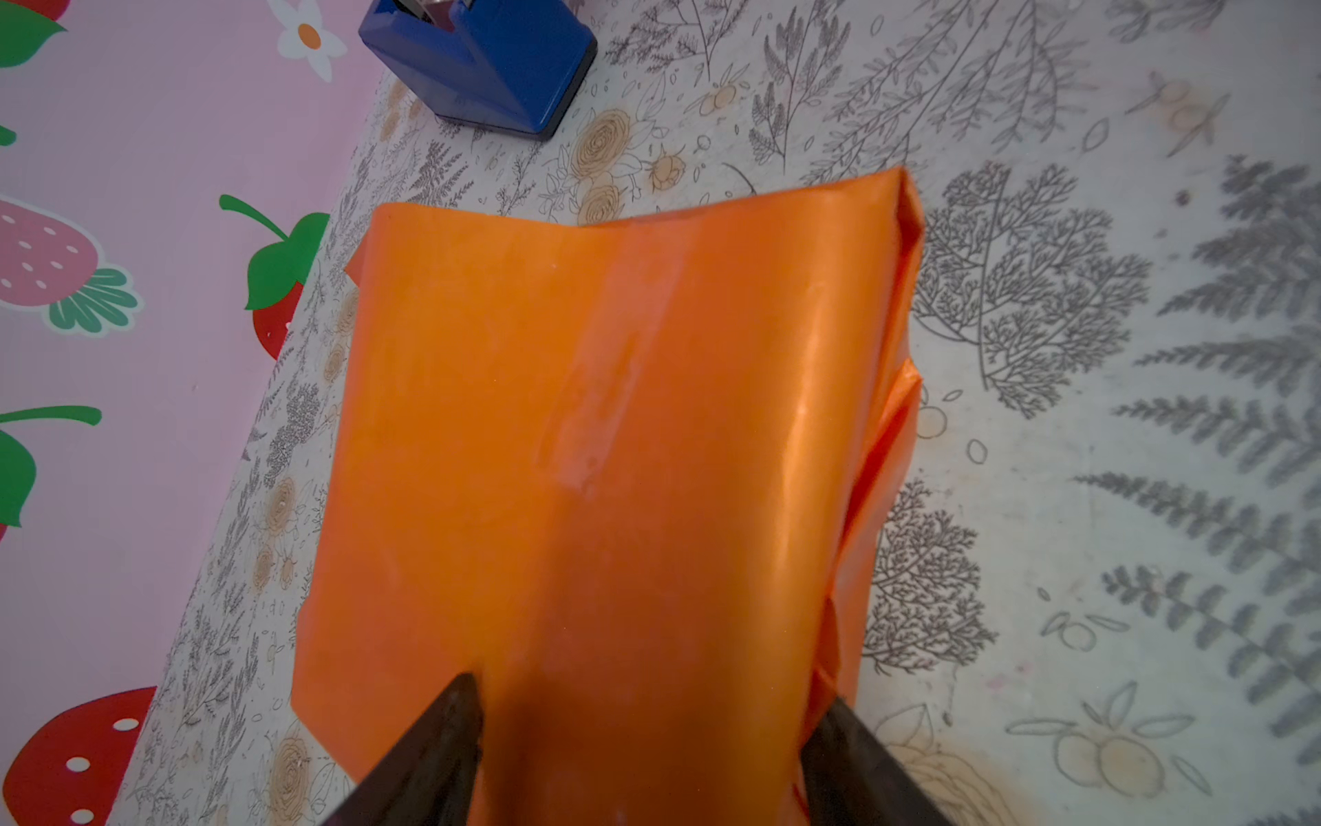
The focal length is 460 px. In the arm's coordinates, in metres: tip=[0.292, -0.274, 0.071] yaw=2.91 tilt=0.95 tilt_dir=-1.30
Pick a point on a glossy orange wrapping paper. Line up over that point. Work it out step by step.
Glossy orange wrapping paper: pixel (607, 429)
Going straight down, the gripper lands at: (637, 701)
Error right in the picture: about 0.004 m
Error up in the picture: about 0.048 m
Picture right, in the arm's axes = (cos(yaw), sin(yaw)) = (cos(2.91), sin(2.91)) = (-0.973, 0.230)
Picture up, in the arm's axes = (-sin(yaw), cos(yaw)) = (-0.230, -0.973)
Move = error right * picture right + error up * picture up = 0.004 * (-0.973, 0.230) + 0.048 * (-0.230, -0.973) = (-0.015, -0.046) m
New position = tip + move = (0.292, -0.274) + (-0.015, -0.046) = (0.277, -0.320) m
Distance to move = sqrt((-0.015)^2 + (-0.046)^2) = 0.048 m
Already lined up (within 0.02 m)? 0.048 >= 0.02, so no
